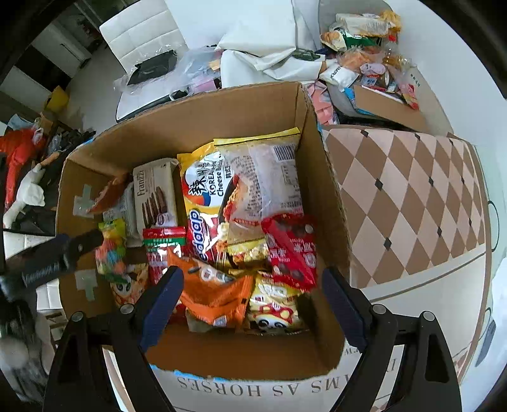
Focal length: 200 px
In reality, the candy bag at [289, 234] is 36 millimeters wide.
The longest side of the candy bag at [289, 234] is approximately 59 millimeters.
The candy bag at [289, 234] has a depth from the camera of 142 millimeters.
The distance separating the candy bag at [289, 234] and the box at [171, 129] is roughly 163 millimeters.
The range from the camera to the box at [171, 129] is 186 millimeters.
